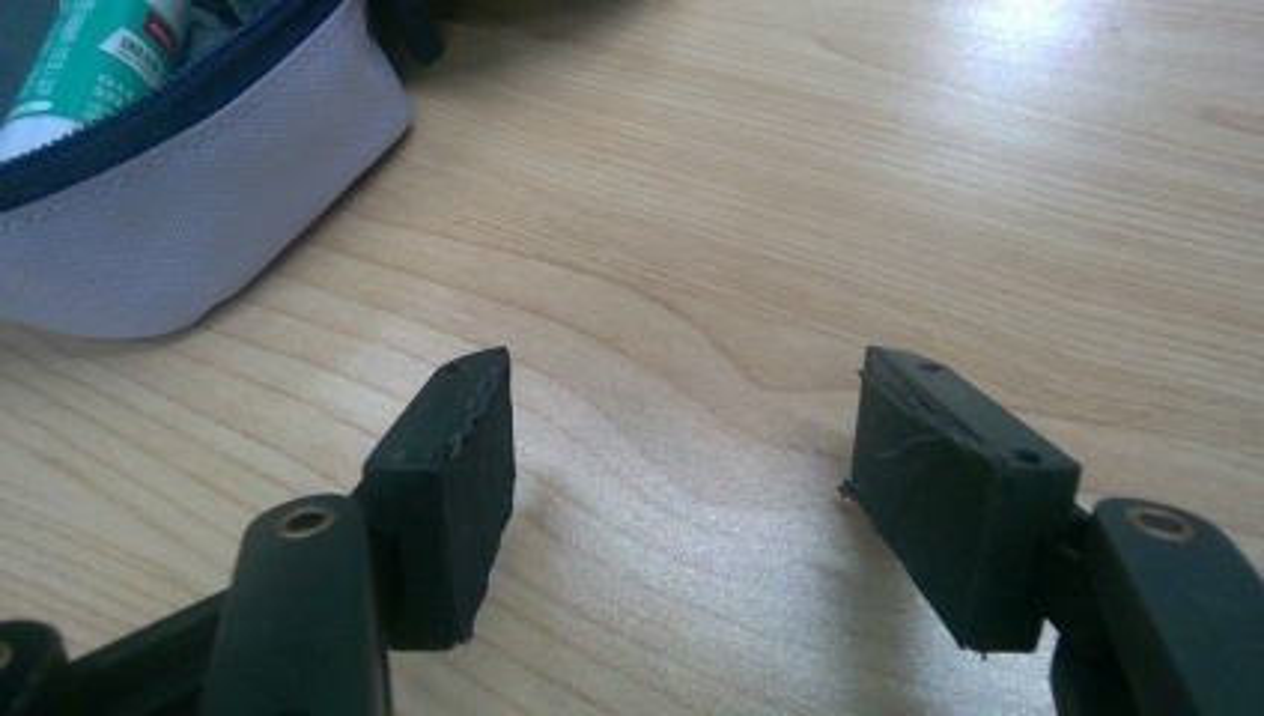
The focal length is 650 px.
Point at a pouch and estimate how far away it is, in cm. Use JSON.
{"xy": [156, 204], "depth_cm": 12.1}
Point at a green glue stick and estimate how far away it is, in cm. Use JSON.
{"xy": [111, 49], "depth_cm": 15.1}
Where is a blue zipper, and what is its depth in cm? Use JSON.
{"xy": [225, 73], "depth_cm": 11.8}
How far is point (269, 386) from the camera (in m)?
0.13
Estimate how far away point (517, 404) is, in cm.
12.4
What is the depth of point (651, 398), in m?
0.12
